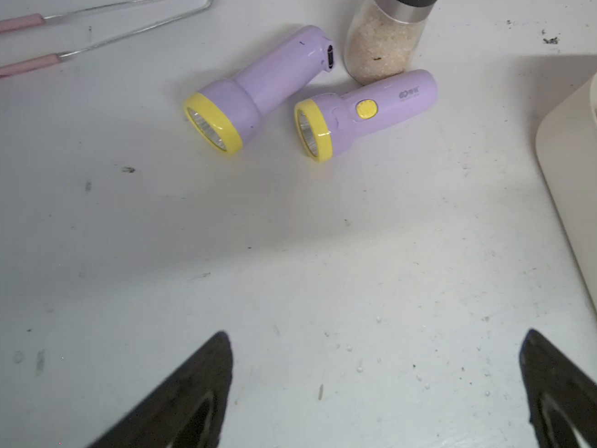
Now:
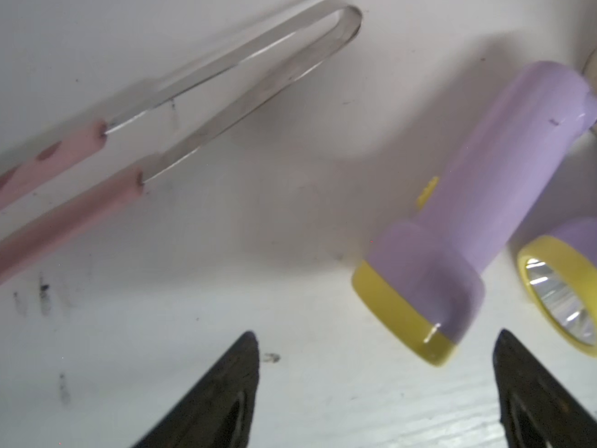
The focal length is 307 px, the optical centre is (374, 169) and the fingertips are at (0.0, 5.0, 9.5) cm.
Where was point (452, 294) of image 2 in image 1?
[243, 114]
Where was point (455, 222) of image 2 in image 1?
[249, 82]
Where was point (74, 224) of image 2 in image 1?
[5, 74]
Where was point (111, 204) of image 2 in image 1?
[35, 65]
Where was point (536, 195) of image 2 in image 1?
[296, 79]
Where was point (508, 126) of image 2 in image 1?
[281, 45]
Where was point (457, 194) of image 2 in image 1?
[252, 72]
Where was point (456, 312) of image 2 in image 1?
[245, 124]
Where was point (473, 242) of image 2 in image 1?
[258, 94]
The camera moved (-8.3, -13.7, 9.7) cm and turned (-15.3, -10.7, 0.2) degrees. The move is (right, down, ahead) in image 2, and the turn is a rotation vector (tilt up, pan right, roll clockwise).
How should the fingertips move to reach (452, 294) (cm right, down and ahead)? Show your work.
Match in image 1: (243, 114)
Lens distortion: small
Corrected for the turn = (243, 114) rotated by (15.3, 10.7, -0.2) degrees = (298, 30)
Shift in y = 30 - 294 = -264 px
Pixels from centre = 30 - 169 = -139 px
Depth = (focal length * move down - pixels from centre * move ahead) / shift = (307 * (-13.7) - (-139) * 9.7) / (-264) = (-4205.9 - (-1348.3)) / (-264) = -2857.6 / (-264) = 10.8 cm
Right of the camera ~ 2.7 cm
Down from the camera ~ 4.1 cm
From the fingertips = (right, down, depth) - fingertips = (2.7, 4.1, 10.8) - (0.0, 5.0, 9.5) = (2.7, -0.9, 1.3) cm
If I closed now, would that point be between the fingertips? no
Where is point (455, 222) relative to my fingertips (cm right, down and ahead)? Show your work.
Match in image 1: (249, 82)
Lens distortion: small
Corrected for the turn = (249, 82) rotated by (15.3, 10.7, -0.2) degrees = (301, -7)
Shift in y = -7 - 222 = -229 px
Pixels from centre = -7 - 169 = -176 px
Depth = (focal length * move down - pixels from centre * move ahead) / shift = (307 * (-13.7) - (-176) * 9.7) / (-229) = (-4205.9 - (-1707.2)) / (-229) = -2498.7 / (-229) = 10.9 cm
Right of the camera = (x - centre x) * depth / focal length = (455 - 374) * 10.9 / 307 = 2.9 cm
Down from the camera = (y - centre y) * depth / focal length = (222 - 169) * 10.9 / 307 = 1.9 cm
From the fingertips = (right, down, depth) - fingertips = (2.9, 1.9, 10.9) - (0.0, 5.0, 9.5) = (2.9, -3.1, 1.4) cm
If I closed now, would that point be between the fingertips? no
